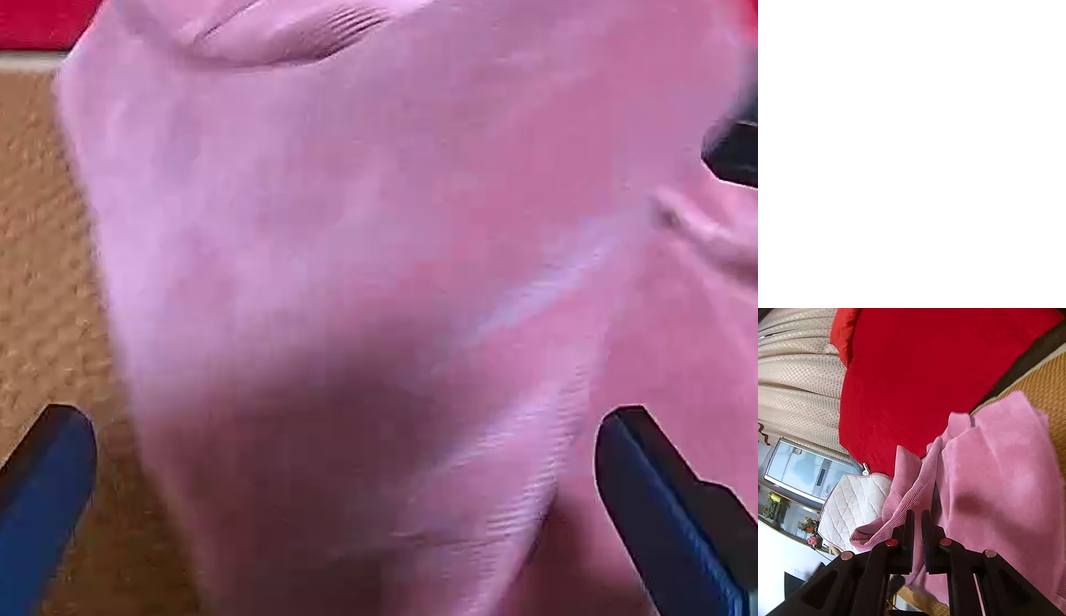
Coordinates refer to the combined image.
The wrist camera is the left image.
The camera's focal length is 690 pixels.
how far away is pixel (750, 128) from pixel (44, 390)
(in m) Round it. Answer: 0.27
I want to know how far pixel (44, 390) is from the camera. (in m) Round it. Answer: 0.23
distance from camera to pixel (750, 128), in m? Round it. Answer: 0.22
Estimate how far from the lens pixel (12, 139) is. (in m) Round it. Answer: 0.31
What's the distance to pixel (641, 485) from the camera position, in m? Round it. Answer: 0.11
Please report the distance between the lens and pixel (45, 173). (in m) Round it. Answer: 0.30
